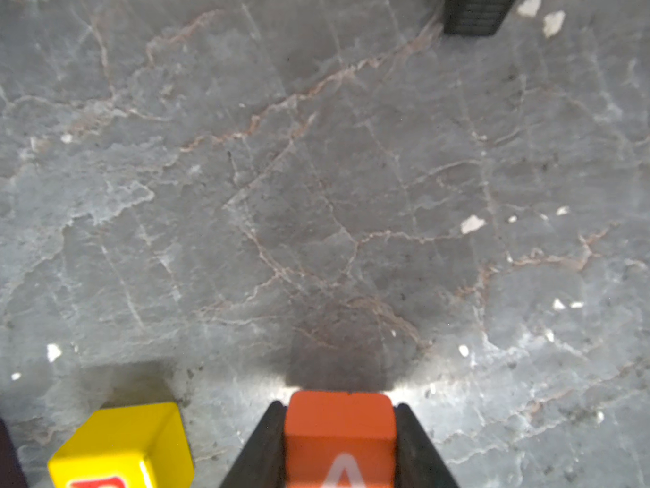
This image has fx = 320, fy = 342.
What is the up/down distance the TCP must travel in the tool frame to align with the block near (122, 467)?
-> down: 0.7cm
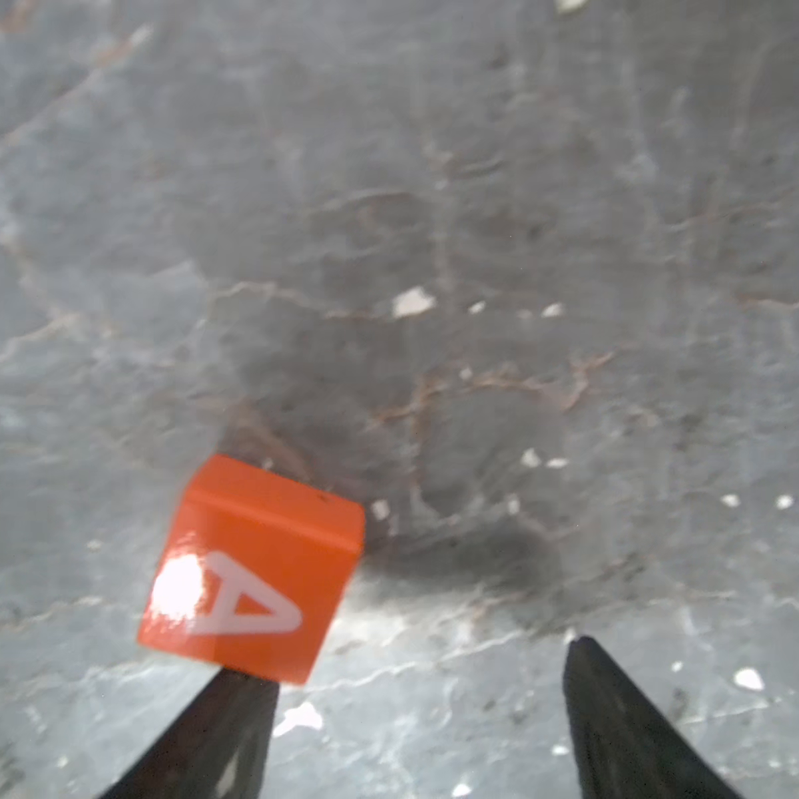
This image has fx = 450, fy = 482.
What is the up/down distance the TCP must travel in the tool frame to align with the block near (263, 550)?
A: down: 3.5cm
B: up: 3.5cm
-> B
